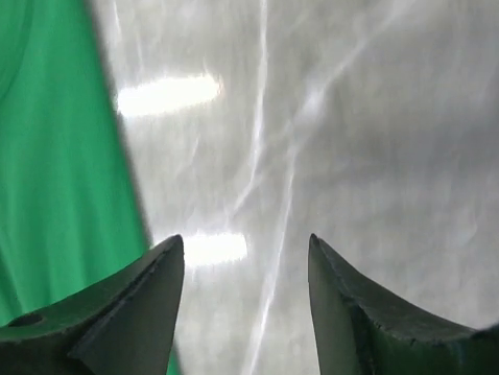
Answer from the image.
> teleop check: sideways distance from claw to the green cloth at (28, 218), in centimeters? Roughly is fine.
13 to the left
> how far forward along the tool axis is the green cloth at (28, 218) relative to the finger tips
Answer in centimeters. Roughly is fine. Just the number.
6
